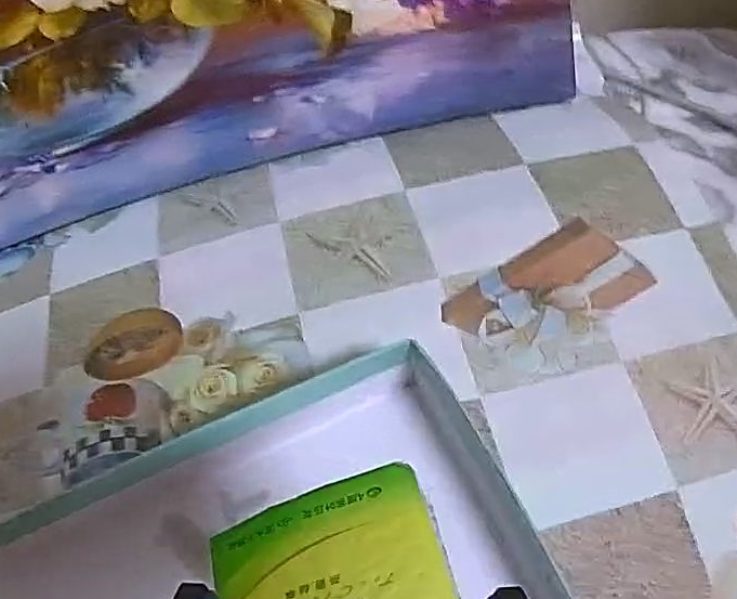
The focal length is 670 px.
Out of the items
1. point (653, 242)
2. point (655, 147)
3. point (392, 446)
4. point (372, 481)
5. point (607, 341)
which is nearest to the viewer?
point (372, 481)

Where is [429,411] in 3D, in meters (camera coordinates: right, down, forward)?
(0.025, 0.045, 0.266)

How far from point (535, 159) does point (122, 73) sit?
0.23 meters

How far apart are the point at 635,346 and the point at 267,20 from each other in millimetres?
244

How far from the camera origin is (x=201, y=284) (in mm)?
328

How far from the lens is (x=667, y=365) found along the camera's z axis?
0.27 meters

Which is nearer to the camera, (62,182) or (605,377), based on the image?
(605,377)

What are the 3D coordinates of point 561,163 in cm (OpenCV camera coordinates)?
(10.4, -7.7, 34.8)

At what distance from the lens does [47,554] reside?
247 mm

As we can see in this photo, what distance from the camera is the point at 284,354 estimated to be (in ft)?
0.97

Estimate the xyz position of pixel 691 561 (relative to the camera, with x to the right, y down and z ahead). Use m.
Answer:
(0.127, 0.096, 0.221)

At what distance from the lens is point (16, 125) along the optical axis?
0.33m

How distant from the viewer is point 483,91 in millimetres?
372

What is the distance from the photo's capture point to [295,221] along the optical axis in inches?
13.57

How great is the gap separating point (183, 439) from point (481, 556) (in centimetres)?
12.2

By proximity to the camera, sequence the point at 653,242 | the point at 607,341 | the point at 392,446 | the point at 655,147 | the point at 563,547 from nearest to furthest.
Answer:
the point at 563,547 → the point at 392,446 → the point at 607,341 → the point at 653,242 → the point at 655,147

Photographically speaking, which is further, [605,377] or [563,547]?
[605,377]

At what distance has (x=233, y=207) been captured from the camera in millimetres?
358

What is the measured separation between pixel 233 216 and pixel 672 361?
23.3 centimetres

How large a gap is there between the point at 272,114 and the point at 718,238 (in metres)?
0.25

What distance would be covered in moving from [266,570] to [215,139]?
292 millimetres

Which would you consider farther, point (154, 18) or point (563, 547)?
point (154, 18)

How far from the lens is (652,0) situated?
441 mm
